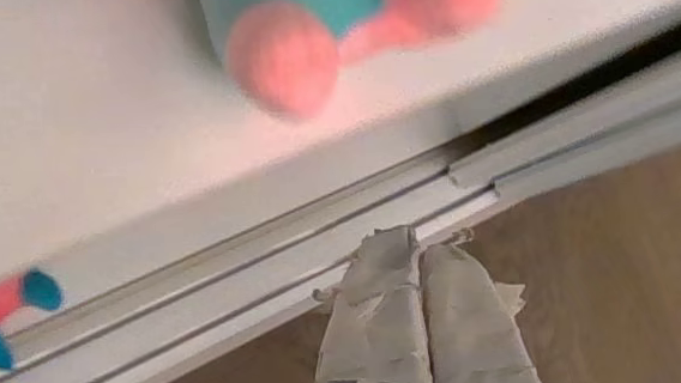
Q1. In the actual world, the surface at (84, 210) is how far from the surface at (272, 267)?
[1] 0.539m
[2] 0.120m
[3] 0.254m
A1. [1] 0.539m

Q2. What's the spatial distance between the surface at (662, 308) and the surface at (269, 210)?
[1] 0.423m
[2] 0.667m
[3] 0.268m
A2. [2] 0.667m

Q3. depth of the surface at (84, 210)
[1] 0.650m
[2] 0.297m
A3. [2] 0.297m

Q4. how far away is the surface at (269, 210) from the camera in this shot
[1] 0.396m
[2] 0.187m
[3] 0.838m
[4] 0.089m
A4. [3] 0.838m

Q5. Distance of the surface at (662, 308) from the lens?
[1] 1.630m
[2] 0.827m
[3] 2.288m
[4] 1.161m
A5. [4] 1.161m

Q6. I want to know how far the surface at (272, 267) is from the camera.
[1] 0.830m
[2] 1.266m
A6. [1] 0.830m

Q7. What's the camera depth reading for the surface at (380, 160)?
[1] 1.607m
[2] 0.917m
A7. [2] 0.917m

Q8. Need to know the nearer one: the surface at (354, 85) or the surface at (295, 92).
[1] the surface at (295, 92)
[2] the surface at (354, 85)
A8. [1] the surface at (295, 92)

